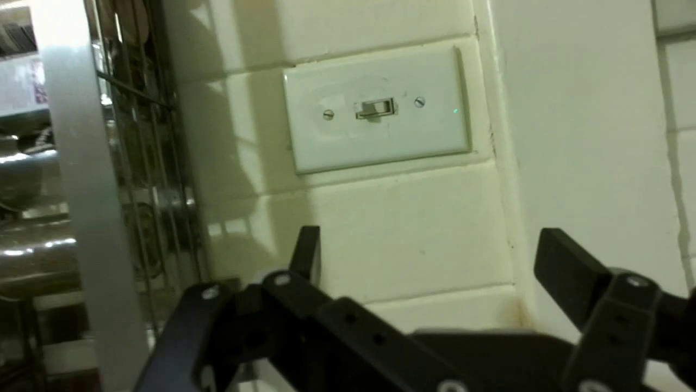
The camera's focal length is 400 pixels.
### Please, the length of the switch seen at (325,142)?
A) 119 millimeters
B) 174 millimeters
A) 119 millimeters

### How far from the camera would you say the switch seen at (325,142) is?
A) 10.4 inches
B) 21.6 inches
A) 10.4 inches

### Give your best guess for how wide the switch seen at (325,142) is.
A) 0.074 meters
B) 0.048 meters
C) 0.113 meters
A) 0.074 meters

